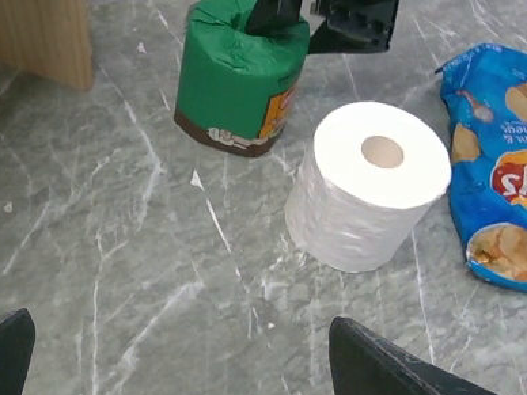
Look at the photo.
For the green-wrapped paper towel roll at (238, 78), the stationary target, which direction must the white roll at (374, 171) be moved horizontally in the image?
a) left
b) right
a)
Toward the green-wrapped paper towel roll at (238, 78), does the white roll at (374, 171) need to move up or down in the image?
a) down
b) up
b)
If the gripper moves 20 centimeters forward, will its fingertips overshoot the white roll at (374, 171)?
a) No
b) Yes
a)
